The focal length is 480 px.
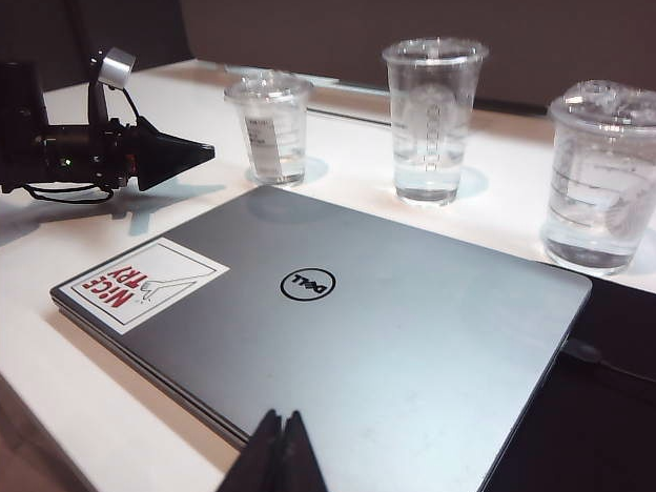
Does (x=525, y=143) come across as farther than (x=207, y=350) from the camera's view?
Yes

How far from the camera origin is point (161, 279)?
36.0 cm

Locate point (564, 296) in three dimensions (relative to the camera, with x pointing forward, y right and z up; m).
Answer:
(0.313, 0.154, -0.033)

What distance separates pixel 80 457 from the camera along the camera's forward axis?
257mm

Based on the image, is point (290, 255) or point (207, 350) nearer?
point (207, 350)

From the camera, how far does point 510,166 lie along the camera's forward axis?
0.560 meters

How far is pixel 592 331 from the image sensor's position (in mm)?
308

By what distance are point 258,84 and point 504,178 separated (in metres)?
0.288

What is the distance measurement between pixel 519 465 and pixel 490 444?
23 mm

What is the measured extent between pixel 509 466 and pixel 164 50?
1.227 meters

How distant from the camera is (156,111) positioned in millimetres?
853

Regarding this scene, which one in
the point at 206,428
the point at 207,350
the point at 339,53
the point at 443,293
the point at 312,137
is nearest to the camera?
the point at 206,428

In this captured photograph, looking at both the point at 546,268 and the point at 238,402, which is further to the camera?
the point at 546,268

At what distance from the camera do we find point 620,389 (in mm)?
269

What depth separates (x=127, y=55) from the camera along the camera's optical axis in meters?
0.448

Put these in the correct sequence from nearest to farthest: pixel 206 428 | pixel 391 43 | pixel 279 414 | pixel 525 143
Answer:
pixel 279 414 → pixel 206 428 → pixel 525 143 → pixel 391 43

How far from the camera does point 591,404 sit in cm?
26.1

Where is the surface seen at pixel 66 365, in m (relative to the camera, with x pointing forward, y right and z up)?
(0.318, -0.172, -0.079)

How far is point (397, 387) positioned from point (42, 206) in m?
0.465

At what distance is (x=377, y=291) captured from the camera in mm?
330

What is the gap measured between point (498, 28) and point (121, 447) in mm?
681

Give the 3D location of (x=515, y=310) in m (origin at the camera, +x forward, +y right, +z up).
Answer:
(0.304, 0.119, -0.041)

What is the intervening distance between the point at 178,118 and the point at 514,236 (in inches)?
23.85
